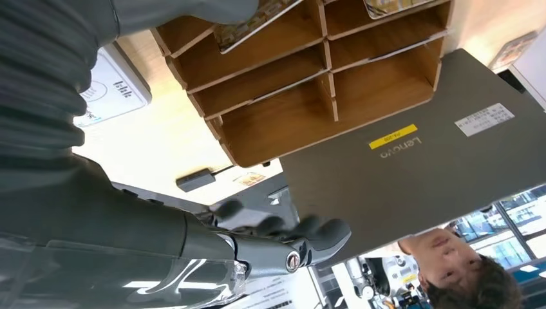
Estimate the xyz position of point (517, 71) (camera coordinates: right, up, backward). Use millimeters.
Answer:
(518, 182, -580)

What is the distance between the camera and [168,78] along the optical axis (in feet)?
0.988

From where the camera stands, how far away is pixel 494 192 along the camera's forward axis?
1.058 feet

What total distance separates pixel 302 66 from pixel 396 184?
0.808ft

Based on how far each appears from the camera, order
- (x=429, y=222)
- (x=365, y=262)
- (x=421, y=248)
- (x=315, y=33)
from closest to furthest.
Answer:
1. (x=315, y=33)
2. (x=429, y=222)
3. (x=421, y=248)
4. (x=365, y=262)

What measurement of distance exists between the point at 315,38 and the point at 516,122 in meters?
0.335

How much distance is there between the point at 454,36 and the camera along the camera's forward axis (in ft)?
1.372

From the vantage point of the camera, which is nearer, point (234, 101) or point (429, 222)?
point (234, 101)

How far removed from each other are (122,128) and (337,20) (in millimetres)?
292

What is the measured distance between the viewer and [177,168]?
498 millimetres

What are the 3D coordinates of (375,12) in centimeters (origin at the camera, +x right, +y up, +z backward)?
(6.2, 8.8, -16.7)

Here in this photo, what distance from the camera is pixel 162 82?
0.995 feet

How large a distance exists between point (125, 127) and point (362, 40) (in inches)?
11.71

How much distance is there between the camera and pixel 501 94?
38.0 cm

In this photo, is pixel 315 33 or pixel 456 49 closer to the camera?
pixel 315 33

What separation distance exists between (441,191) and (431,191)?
1.1 cm

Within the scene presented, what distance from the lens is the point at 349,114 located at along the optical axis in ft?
0.801

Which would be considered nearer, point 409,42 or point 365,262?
point 409,42

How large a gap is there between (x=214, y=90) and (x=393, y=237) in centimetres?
27.8

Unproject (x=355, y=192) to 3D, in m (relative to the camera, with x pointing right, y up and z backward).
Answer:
(0.118, -0.048, -0.391)

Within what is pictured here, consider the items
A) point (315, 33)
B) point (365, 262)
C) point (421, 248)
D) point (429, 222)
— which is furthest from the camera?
point (365, 262)

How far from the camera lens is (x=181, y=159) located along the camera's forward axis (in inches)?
18.50

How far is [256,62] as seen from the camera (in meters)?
0.184
